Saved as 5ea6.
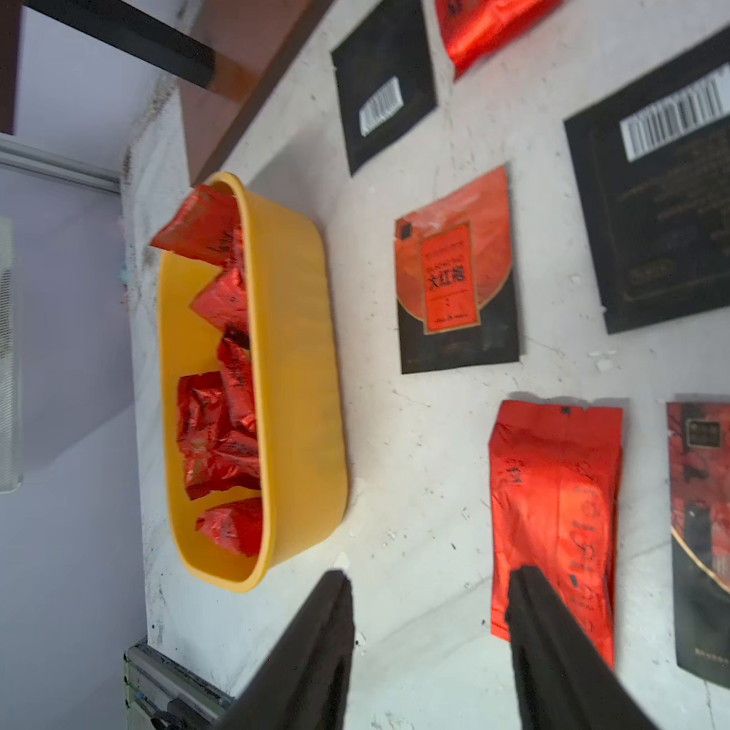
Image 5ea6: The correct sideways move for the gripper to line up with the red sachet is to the right.
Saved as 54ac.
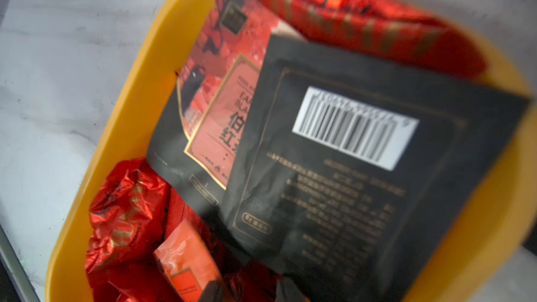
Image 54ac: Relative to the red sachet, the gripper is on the right.
